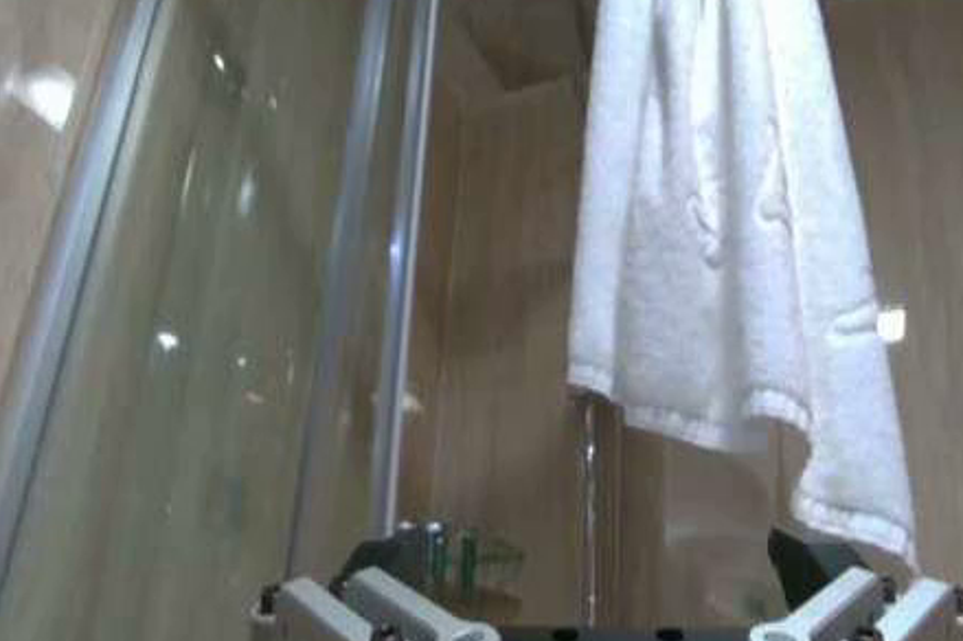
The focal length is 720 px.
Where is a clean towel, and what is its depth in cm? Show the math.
Pixel: (724, 310)
Edges: (581, 208), (849, 161)
Size in pixels = √((849 - 581)² + (208 - 161)²) = 272 px
Actual size ≈ 25.1 cm
Distance from the camera = focal length × actual size / size in pixels = 720 × 25.1 / 272 = 66.4 cm
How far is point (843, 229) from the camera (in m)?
0.610
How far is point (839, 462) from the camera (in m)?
0.543
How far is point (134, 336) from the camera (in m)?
0.779
